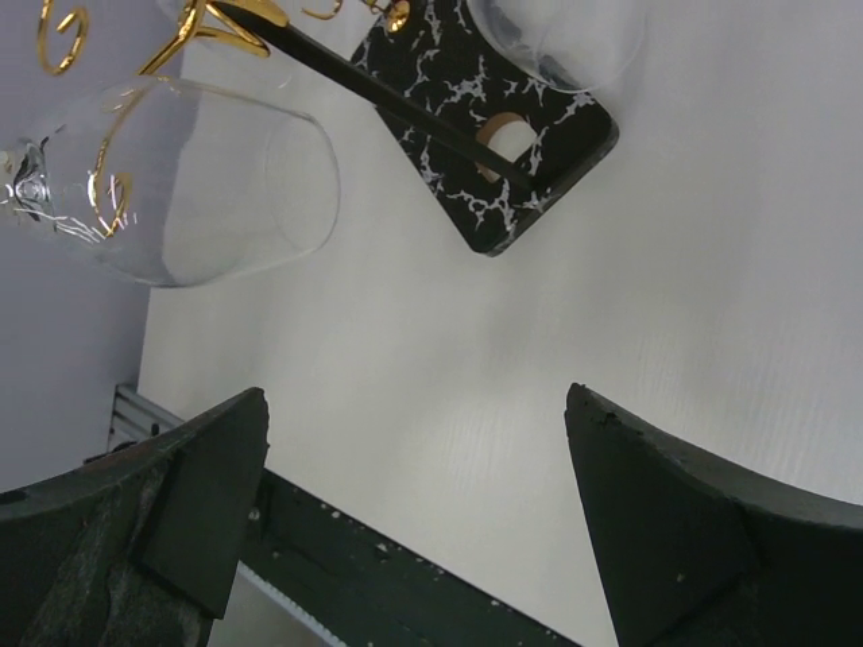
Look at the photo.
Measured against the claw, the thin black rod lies left.
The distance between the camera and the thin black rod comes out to twenty-two centimetres.
